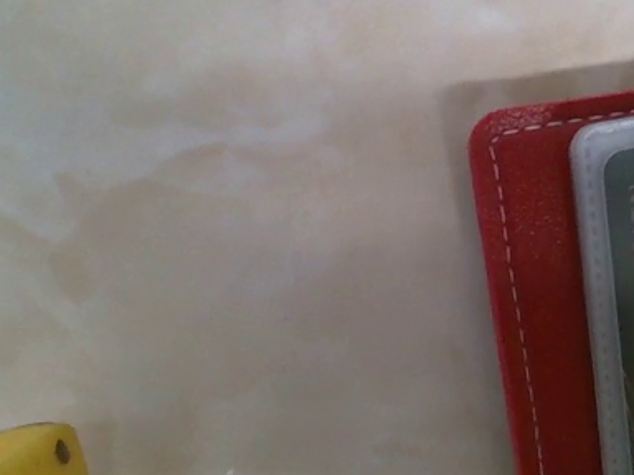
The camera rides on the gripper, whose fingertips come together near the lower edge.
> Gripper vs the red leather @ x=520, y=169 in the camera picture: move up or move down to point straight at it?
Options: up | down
up
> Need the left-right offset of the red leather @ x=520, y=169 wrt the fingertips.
0.6 in to the right.
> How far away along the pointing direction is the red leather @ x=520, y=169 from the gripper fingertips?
0.7 in.
